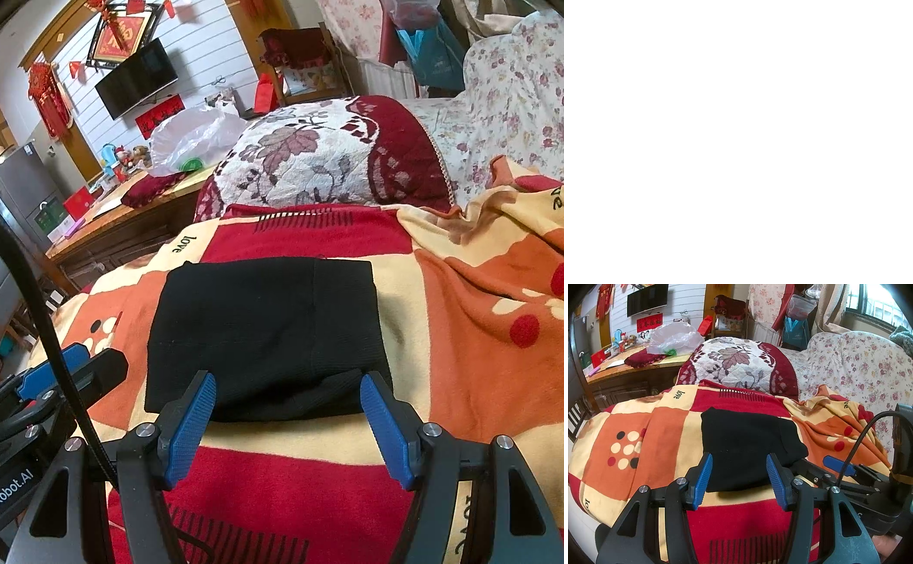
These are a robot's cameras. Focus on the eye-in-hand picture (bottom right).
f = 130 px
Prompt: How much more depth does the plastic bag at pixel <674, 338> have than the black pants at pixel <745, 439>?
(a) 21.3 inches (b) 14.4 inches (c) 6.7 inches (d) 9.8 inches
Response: b

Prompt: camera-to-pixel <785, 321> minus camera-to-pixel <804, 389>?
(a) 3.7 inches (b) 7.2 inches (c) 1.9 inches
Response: b

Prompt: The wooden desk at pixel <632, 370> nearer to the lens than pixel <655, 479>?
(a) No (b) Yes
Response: a

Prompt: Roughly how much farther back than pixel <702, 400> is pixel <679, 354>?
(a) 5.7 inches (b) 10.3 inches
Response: b

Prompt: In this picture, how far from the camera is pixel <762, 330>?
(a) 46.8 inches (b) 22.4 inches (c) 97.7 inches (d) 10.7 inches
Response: a

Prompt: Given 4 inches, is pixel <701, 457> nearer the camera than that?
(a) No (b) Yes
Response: a

